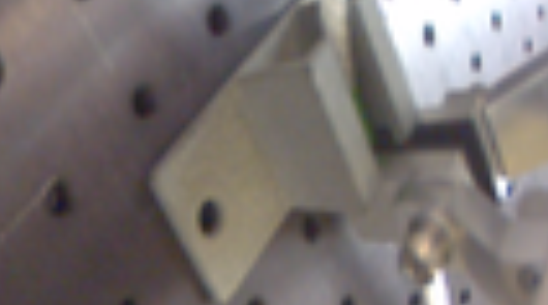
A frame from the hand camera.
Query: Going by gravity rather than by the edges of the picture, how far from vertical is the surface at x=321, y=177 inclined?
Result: 3 deg
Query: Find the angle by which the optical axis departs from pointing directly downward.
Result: 40 deg
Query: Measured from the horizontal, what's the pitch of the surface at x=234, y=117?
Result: 1 deg
